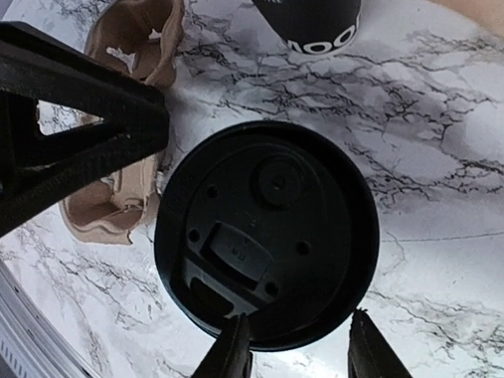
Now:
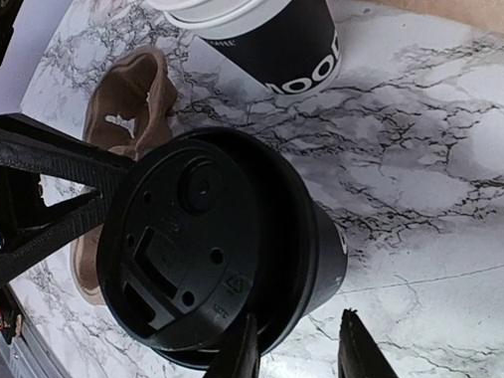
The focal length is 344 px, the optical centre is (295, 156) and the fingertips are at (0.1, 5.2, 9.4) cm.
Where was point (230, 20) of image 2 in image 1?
out of view
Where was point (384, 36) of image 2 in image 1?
[399, 16]
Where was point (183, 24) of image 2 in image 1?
out of view
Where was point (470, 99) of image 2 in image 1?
[468, 89]
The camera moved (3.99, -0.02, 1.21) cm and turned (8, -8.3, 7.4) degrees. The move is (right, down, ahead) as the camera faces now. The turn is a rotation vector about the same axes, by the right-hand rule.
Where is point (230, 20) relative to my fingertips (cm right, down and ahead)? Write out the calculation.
Match in image 1: out of view, so can't triangulate
Depth by eye: about 14.4 cm
Right of the camera: about -2.9 cm
Down from the camera: about -6.1 cm
From the fingertips = (right, down, depth) - fingertips = (-2.9, -6.1, 14.4) - (0.1, 5.2, 9.4) = (-3.0, -11.3, 5.0) cm
Between the fingers? no
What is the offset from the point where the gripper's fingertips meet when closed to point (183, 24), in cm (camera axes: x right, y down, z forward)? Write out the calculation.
Match in image 1: out of view, so can't triangulate
Depth by eye: about 15.4 cm
Right of the camera: about -5.5 cm
Down from the camera: about -6.5 cm
From the fingertips = (right, down, depth) - fingertips = (-5.5, -6.5, 15.4) - (0.1, 5.2, 9.4) = (-5.6, -11.7, 6.0) cm
Between the fingers? no
